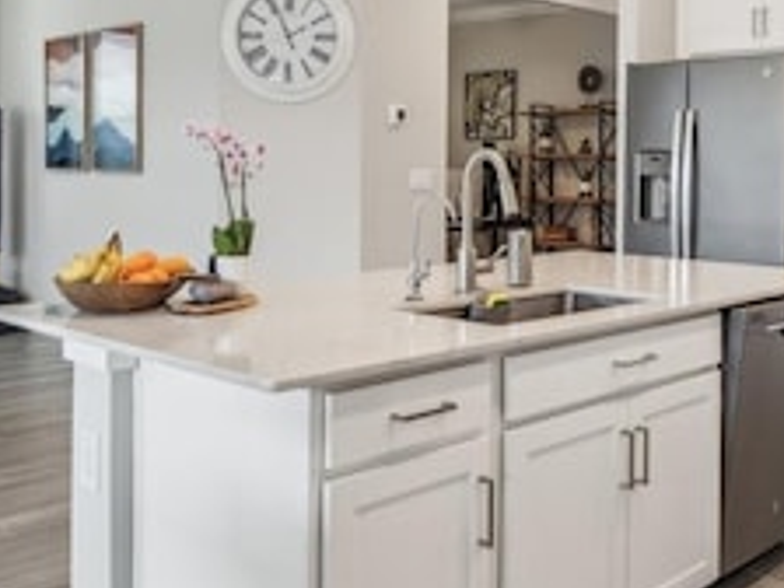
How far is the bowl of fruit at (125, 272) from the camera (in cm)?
220.3
